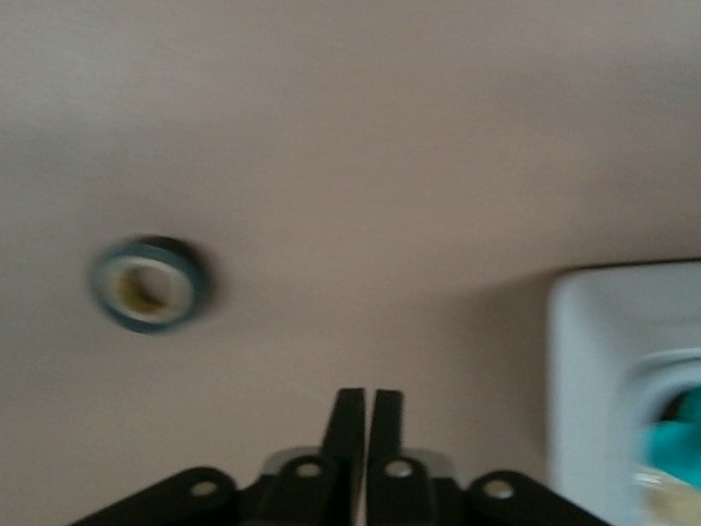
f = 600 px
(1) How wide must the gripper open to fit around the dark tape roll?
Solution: 5.4 centimeters
